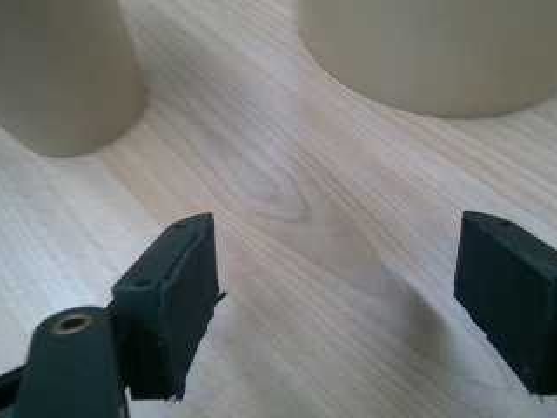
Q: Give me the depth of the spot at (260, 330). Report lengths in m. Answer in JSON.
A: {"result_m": 0.111}
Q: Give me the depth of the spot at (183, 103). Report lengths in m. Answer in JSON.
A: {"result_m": 0.159}
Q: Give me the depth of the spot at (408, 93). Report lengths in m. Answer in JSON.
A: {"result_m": 0.143}
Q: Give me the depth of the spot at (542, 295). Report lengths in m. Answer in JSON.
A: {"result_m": 0.060}
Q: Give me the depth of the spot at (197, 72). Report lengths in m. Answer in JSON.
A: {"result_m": 0.168}
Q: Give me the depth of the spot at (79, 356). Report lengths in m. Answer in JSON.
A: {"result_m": 0.052}
